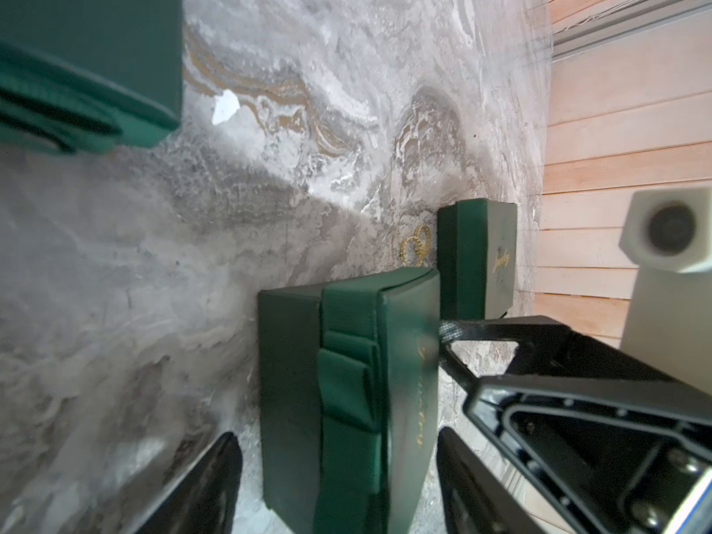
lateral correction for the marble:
Left.
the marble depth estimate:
74 mm.
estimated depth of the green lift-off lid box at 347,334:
85 mm.
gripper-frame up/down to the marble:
Up: 56 mm.
